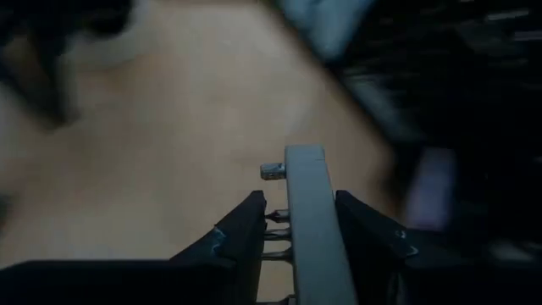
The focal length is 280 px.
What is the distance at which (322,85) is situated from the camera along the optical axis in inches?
16.11

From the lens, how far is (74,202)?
0.699 ft

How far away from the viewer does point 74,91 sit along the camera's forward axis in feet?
0.888

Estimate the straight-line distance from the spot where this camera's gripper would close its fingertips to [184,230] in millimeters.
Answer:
150

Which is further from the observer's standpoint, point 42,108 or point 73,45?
point 73,45

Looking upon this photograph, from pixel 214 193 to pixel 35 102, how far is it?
14.5 cm

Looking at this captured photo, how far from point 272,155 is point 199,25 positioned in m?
0.238

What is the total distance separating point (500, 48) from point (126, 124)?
368 mm

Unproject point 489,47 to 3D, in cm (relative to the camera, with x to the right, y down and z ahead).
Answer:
(21.3, -10.4, 26.8)

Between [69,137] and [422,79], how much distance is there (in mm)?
376

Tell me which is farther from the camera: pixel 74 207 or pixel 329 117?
pixel 329 117

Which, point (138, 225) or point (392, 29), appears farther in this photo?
point (392, 29)

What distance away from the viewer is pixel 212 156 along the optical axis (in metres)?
0.277

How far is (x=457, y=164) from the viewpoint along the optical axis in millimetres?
251

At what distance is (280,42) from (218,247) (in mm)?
428

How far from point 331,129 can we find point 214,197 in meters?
0.182

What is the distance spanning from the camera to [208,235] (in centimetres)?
6.9

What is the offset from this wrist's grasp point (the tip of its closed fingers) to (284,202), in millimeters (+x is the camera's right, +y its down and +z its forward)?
(1, 29, 162)

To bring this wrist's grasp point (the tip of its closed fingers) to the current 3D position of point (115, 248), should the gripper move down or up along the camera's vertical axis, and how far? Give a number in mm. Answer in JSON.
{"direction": "down", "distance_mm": 52}

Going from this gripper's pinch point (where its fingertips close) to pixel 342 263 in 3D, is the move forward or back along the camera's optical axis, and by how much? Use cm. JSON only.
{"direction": "back", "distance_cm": 2.8}

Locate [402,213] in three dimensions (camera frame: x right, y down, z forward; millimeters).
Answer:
(148, 68, 312)

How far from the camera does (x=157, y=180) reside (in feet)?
0.801

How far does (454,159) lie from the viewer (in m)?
0.257

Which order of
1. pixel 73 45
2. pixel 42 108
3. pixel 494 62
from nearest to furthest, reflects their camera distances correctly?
pixel 42 108 < pixel 494 62 < pixel 73 45

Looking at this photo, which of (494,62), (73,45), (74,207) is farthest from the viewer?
(73,45)

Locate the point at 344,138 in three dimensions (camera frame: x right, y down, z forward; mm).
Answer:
(92, -20, 354)

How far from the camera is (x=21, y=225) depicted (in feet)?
0.634
